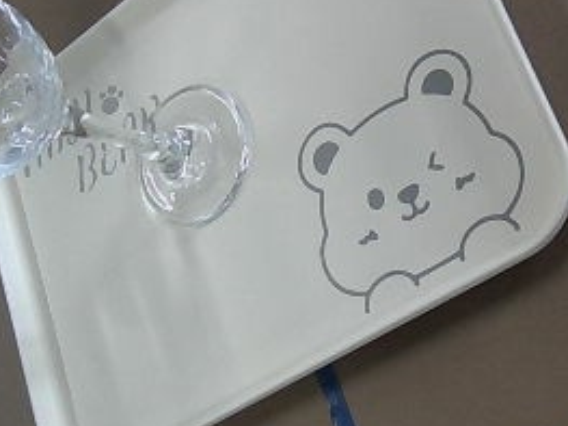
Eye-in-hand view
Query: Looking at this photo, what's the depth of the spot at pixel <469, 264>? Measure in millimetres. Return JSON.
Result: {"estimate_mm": 400}
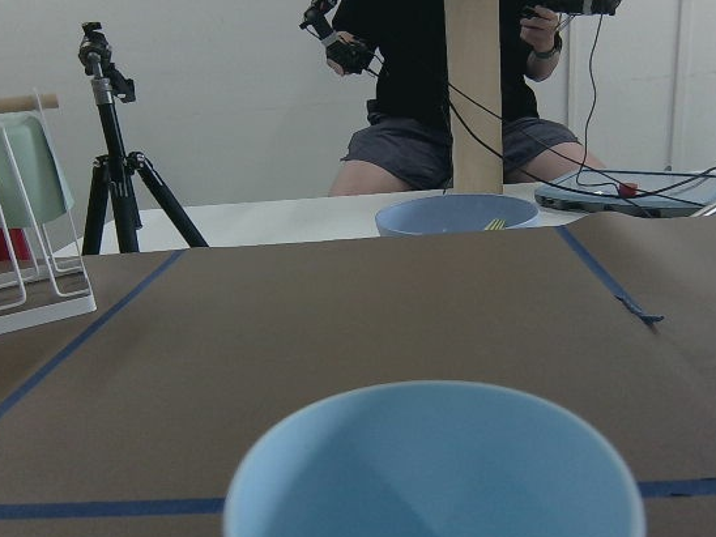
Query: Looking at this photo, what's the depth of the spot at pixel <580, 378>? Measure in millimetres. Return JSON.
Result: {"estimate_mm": 342}
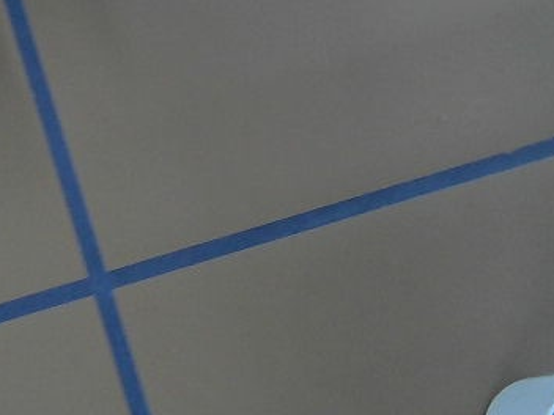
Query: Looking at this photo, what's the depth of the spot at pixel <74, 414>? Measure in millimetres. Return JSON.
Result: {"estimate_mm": 368}
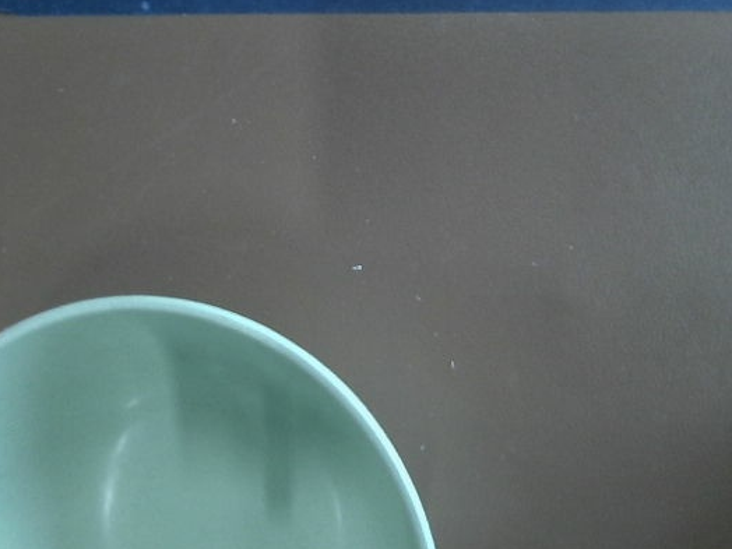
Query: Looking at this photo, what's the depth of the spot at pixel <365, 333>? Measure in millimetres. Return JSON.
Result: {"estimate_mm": 192}
